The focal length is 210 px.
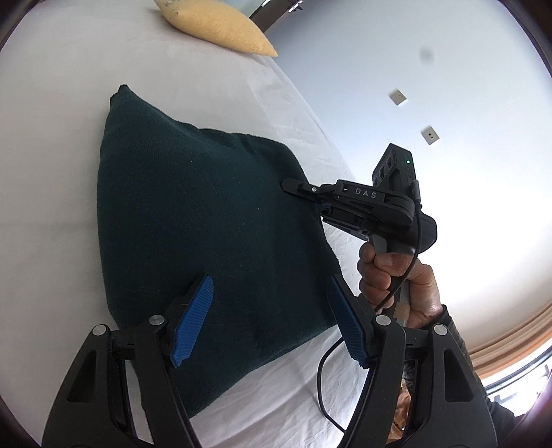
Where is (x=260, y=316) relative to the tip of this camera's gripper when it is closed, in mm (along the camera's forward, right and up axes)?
(34, -6, -41)

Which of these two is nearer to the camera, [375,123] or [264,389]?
[264,389]

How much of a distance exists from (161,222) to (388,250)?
21.4 centimetres

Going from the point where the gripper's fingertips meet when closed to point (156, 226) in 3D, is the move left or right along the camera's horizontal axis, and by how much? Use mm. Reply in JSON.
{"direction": "left", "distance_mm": 73}

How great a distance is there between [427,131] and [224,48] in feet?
4.24

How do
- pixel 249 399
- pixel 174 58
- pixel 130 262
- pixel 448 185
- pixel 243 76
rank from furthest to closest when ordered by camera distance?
1. pixel 448 185
2. pixel 243 76
3. pixel 174 58
4. pixel 249 399
5. pixel 130 262

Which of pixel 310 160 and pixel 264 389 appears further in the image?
pixel 310 160

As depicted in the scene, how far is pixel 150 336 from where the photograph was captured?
0.06 metres

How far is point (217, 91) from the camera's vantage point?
360mm

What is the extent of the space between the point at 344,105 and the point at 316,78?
408 millimetres

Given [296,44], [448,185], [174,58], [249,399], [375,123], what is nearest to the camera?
[249,399]

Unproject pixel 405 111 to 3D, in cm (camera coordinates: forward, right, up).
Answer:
(108.5, 94.5, 77.2)

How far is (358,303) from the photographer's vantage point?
0.09 metres

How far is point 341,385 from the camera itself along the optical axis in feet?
0.74

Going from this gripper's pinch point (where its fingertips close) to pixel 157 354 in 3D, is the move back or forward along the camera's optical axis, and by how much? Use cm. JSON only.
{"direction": "back", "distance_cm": 7.6}

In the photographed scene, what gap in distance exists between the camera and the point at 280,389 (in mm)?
176

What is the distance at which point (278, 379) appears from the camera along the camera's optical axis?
181 mm

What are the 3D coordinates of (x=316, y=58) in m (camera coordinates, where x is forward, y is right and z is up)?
(1.463, 0.437, 1.507)

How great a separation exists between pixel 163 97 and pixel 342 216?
12.14 inches

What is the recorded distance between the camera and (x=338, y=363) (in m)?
0.24

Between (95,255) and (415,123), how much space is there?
1622 mm

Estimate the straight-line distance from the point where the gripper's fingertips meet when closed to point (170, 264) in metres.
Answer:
0.06

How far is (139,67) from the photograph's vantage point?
0.812 ft

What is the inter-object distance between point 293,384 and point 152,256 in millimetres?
201

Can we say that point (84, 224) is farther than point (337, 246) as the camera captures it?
No

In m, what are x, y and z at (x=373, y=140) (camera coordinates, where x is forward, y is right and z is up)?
(1.302, 0.753, 0.596)

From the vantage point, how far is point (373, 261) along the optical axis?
20.2cm
